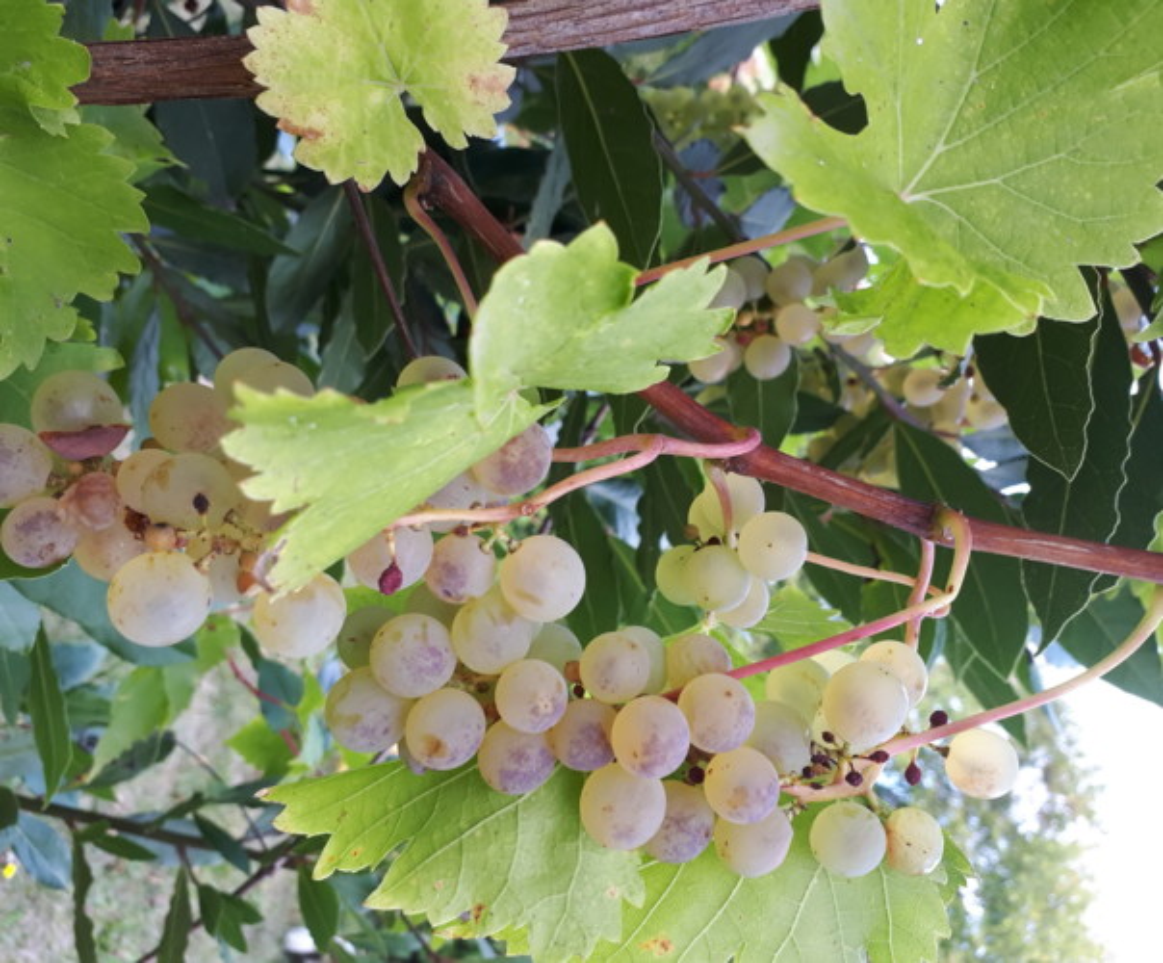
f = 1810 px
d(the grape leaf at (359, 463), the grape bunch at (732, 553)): 105 mm
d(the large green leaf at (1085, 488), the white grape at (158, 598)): 267 mm
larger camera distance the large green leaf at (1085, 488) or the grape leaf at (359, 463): the large green leaf
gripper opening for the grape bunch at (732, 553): 26 mm
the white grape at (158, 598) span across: 17 mm
